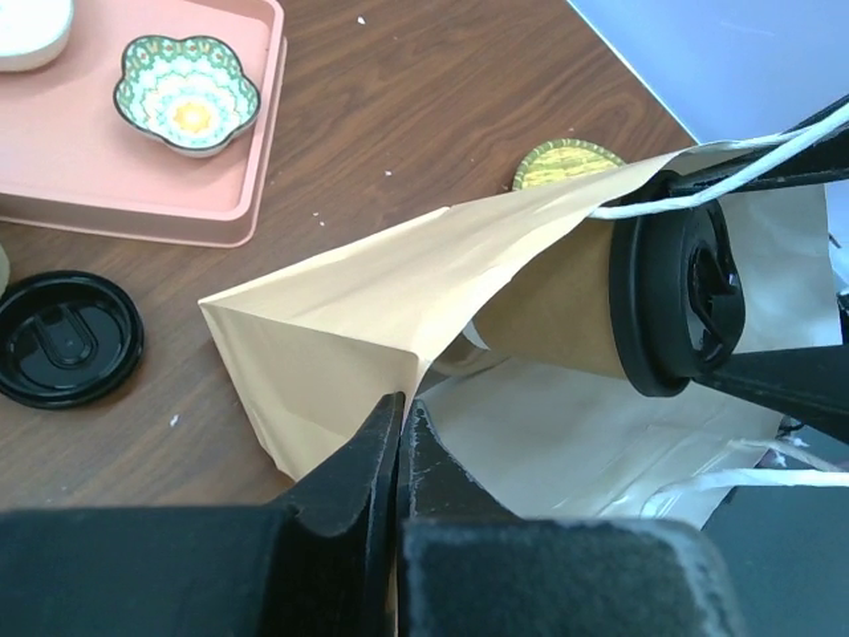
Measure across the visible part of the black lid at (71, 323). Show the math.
Physical size ≈ 8.9 cm
Opposite edges: (71, 271), (71, 406)
Size in the image = 406 − 271 = 135 px
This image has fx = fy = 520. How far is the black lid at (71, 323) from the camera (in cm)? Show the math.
Distance = focal length × physical size / size in the image = 520 × 8.9 / 135 = 34.3 cm
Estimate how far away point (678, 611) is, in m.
0.030
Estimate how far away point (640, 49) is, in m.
0.689
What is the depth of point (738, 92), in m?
0.642
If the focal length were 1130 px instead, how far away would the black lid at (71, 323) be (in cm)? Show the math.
Distance = focal length × physical size / size in the image = 1130 × 8.9 / 135 = 74.5 cm
